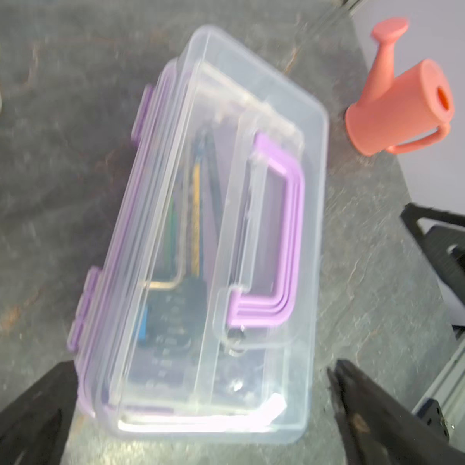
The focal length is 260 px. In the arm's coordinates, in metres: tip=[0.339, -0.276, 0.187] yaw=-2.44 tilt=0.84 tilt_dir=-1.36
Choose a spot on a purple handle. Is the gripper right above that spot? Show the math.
Purple handle: at (255, 310)
Where the gripper would land: (111, 329)
Gap right in the image ≈ 0.070 m
Gap up in the image ≈ 0.018 m
Image right, in the arm's axes = (cos(yaw), sin(yaw)) = (cos(-2.44), sin(-2.44)) = (-0.764, -0.645)
Image up, in the arm's axes = (-sin(yaw), cos(yaw)) = (0.645, -0.764)
Move = gap right × image right + gap up × image up = 0.070 × (-0.764, -0.645) + 0.018 × (0.645, -0.764) = (-0.042, -0.059) m
New position = tip + move = (0.339, -0.276) + (-0.042, -0.059) = (0.297, -0.335) m
Distance to move = √((-0.042)² + (-0.059)²) = 0.072 m
Lined up (within 0.02 m)? 0.072 ≥ 0.02, so no
